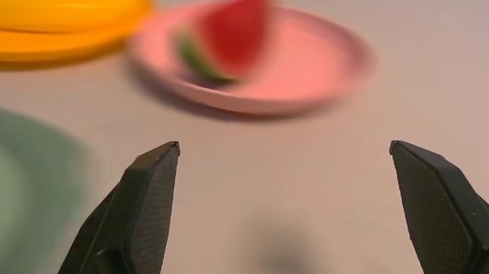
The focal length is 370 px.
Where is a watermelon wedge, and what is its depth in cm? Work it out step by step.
Position in the image: (220, 46)
Edge pixels: (213, 5), (259, 62)
Size in the image = √((259 - 213)² + (62 - 5)²) = 73 px
Real size ≈ 5.6 cm
Distance = focal length × real size / size in the image = 370 × 5.6 / 73 = 28.4 cm
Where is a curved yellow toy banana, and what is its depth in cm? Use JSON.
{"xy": [27, 11], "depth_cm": 32.3}
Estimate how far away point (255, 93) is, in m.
0.288
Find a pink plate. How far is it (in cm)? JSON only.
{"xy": [317, 60], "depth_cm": 33.9}
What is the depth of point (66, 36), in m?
0.312
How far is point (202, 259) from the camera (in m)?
0.177
